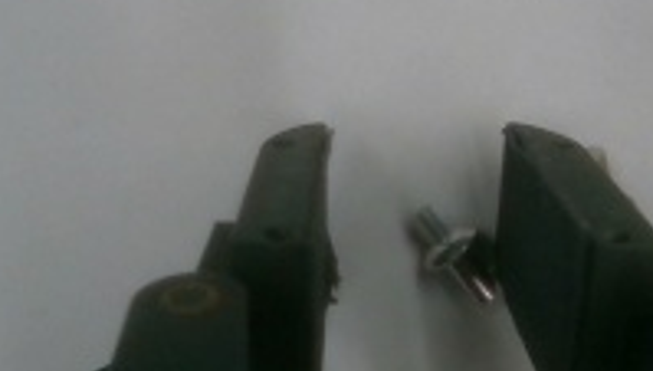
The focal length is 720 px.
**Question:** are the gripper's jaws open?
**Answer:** yes, there's a clear gap between them.

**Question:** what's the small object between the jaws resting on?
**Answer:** it's resting on a plain, pale grey surface.

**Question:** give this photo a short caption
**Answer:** shiny metal part between dark gripper jaws

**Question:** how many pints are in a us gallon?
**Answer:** 8 pints

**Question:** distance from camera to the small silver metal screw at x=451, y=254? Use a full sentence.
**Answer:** Relative to the camera, the small silver metal screw at x=451, y=254 sits at a depth of 11 centimetres.

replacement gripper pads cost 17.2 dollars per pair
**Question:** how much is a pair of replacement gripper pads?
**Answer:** a pair costs 17.2 dollars.

